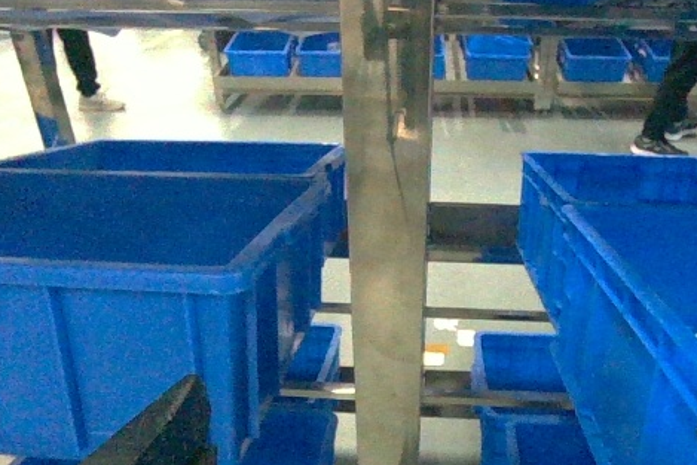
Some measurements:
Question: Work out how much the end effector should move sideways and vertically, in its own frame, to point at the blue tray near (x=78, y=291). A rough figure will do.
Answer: The in-plane displacement from the gripper axis to the blue tray near (x=78, y=291) amounts to 24 cm left and 16 cm down.

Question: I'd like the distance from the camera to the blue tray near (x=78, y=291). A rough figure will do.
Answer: The depth of the blue tray near (x=78, y=291) is 42 cm.

